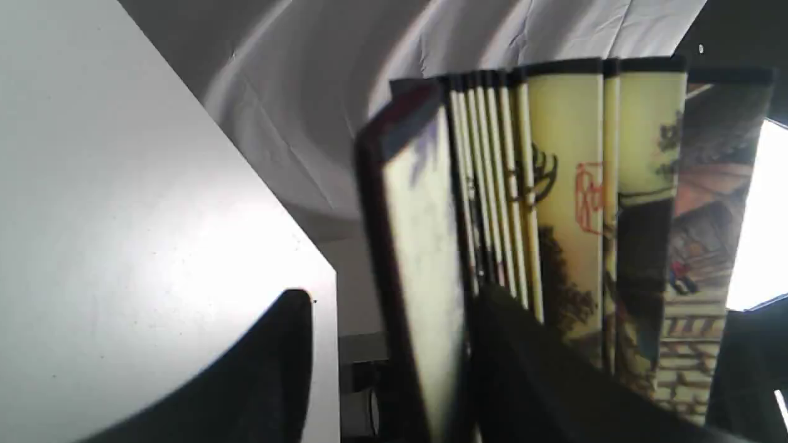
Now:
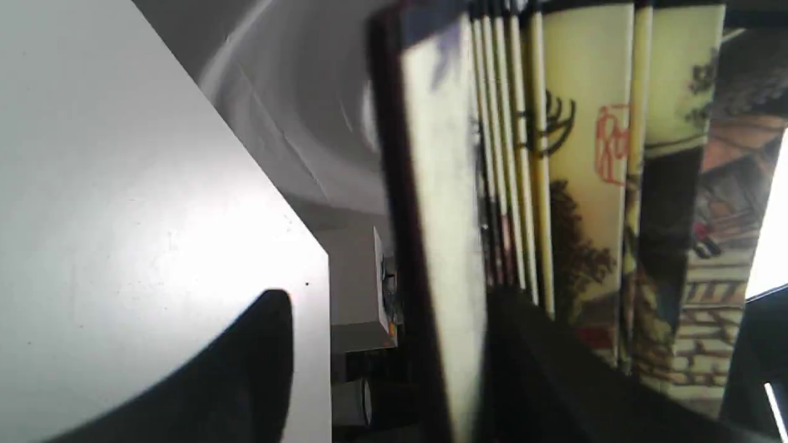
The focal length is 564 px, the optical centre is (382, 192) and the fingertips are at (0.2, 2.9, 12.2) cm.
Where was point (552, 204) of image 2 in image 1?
[541, 250]
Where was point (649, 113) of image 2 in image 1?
[622, 169]
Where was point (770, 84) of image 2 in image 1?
[737, 135]
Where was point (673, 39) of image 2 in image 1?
[641, 101]
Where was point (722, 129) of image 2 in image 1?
[694, 175]
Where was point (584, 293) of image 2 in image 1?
[571, 332]
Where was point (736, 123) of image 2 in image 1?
[707, 171]
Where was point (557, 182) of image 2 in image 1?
[544, 228]
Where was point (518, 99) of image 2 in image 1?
[509, 159]
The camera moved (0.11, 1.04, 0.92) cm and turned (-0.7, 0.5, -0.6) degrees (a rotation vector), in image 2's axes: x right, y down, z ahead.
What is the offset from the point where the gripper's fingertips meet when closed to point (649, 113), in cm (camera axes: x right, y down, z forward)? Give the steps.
Same point in image 1: (622, 169)
Lens distortion: small
With the camera's turn undone = (622, 169) rotated by (0.7, -0.5, 0.6) degrees = (617, 165)
Disparity in y = 165 - 113 = 52 px
Pixels from centre = 165 - 192 = -27 px
Depth = (focal length * move down - pixels from centre * move ahead) / disparity = (564 * 1.04 - (-27) * 0.92) / 52 = (586.56 - (-24.84)) / 52 = 611.4 / 52 = 11.8 cm
Right of the camera = (x - centre x) * depth / focal length = (649 - 382) * 11.8 / 564 = 5.6 cm
Down from the camera = (y - centre y) * depth / focal length = (113 - 192) * 11.8 / 564 = -1.7 cm
Offset = (right, down, depth) - fingertips = (5.6, -1.7, 11.8) - (0.2, 2.9, 12.2) = (5.4, -4.6, -0.4) cm
Between the fingers? no
